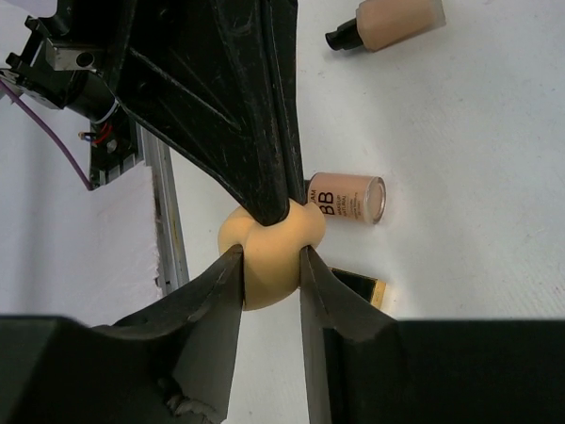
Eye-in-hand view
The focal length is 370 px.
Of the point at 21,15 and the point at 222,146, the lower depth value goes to the point at 222,146.
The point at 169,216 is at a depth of 42.3 cm.
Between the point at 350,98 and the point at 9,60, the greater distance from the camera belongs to the point at 9,60.
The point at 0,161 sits 72.2 cm from the camera.
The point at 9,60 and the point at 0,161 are 41.6 cm apart.
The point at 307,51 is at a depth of 38.2 cm.
